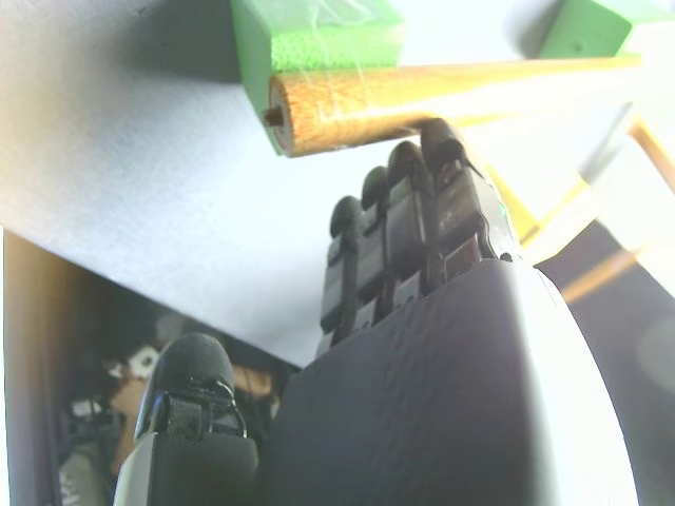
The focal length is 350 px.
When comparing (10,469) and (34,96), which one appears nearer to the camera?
(34,96)

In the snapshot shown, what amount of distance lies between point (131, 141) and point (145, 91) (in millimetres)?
31

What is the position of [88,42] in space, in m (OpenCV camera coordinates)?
(-0.124, -0.103, 0.154)

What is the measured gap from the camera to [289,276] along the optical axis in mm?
374

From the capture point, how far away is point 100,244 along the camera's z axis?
0.779 feet

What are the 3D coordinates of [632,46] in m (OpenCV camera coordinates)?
(0.186, -0.153, 0.232)

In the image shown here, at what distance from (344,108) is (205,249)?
0.202 metres

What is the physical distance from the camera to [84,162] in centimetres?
19.2

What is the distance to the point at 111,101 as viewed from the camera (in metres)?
0.176

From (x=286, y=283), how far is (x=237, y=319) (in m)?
0.074

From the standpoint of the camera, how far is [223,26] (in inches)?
6.83

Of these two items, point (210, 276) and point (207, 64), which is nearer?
point (207, 64)

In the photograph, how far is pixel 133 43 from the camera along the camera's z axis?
16.2 centimetres

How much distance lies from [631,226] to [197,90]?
0.587 meters

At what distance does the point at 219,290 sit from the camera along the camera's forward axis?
1.109 ft

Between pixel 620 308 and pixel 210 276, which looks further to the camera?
pixel 620 308

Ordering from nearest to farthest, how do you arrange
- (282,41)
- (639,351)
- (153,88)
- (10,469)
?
1. (282,41)
2. (153,88)
3. (10,469)
4. (639,351)

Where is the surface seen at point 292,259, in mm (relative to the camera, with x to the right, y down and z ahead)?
(-70, -10, 353)

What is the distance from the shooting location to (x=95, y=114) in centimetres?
17.7

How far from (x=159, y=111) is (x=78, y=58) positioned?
4.0 centimetres

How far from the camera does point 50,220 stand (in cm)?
20.8

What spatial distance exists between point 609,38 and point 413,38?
0.138m

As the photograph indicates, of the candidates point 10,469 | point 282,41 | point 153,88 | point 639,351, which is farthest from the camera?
point 639,351
